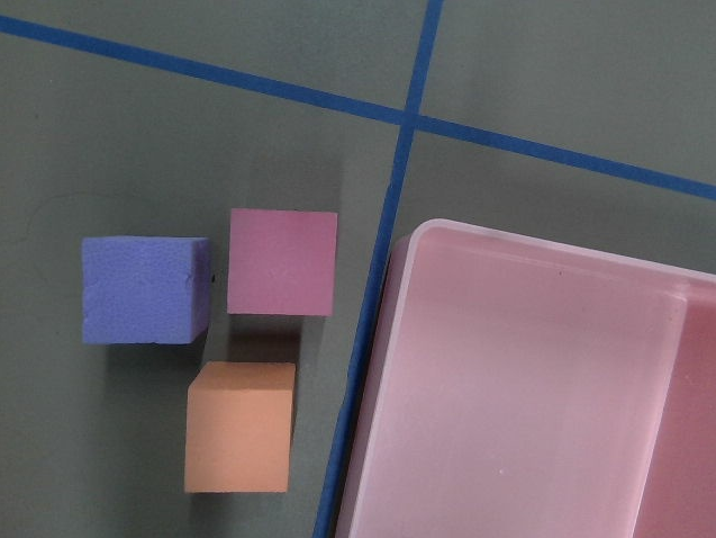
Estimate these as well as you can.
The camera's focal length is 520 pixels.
distance camera the spot at (292,36) Answer: 343 millimeters.
the depth at the spot at (652,194)? Answer: 377 millimeters.
I need the actual distance from the spot at (336,350) to the spot at (63,463), not the on-screen one. Answer: 199 millimeters.
I'd like the distance from the camera to the spot at (63,463). Answer: 350 millimeters.
what is distance of the spot at (336,350) to the camera Answer: 363 millimeters.
Could you estimate how far the spot at (547,368) is from the camera? Answer: 375 millimeters.
Range to the spot at (384,19)? Answer: 348 millimeters.
I'd like the distance from the camera to the spot at (254,328). Answer: 356 millimeters.
